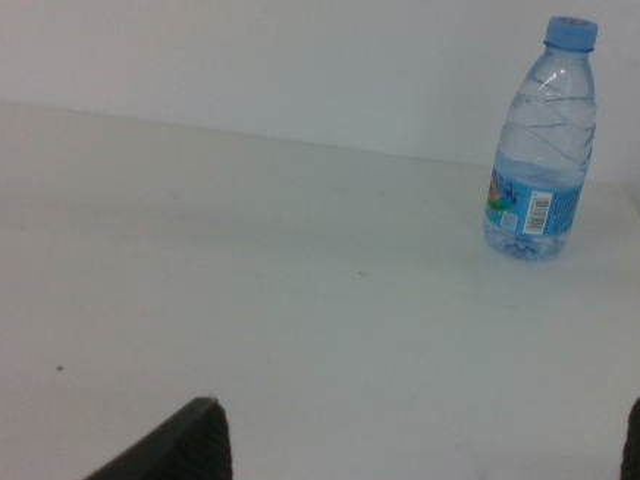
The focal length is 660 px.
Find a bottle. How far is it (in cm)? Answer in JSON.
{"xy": [543, 147], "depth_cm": 44.8}
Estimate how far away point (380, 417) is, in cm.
33.7
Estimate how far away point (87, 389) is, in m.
0.329
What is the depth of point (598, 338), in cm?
41.9
